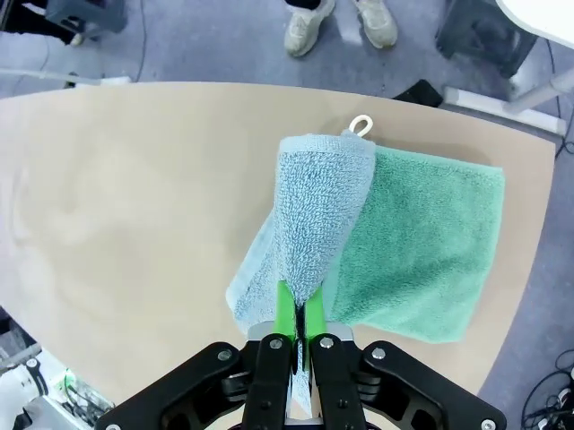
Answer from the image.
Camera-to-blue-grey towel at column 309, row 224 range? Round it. From the viewpoint of this photo, the blue-grey towel at column 309, row 224 is 14 centimetres away.
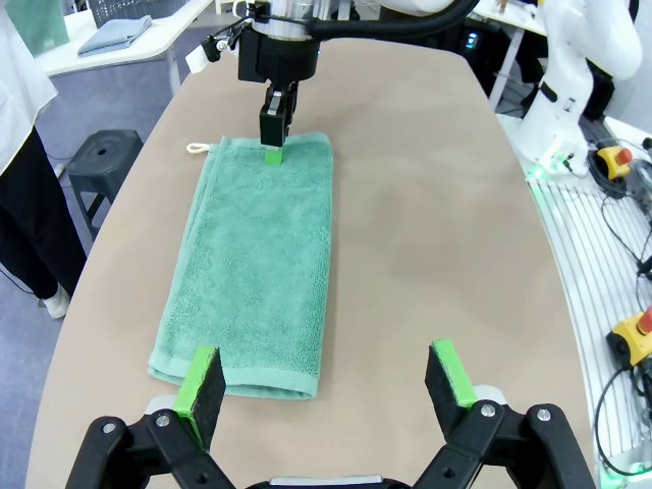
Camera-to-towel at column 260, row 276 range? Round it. From the viewpoint of this photo, the towel at column 260, row 276 is 39 centimetres away.
